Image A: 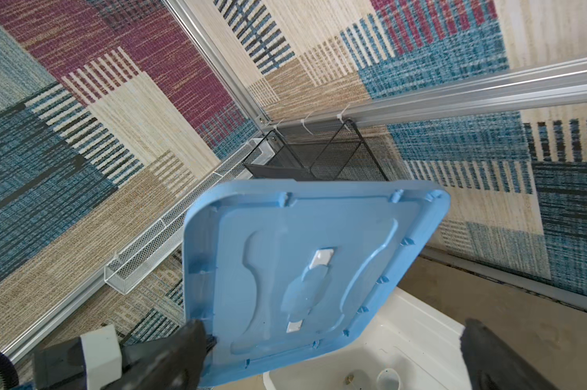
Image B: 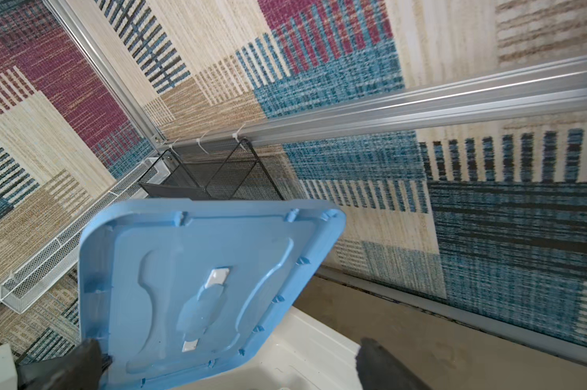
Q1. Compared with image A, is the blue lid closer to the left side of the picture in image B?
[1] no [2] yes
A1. [2]

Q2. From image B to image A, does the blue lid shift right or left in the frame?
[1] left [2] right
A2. [2]

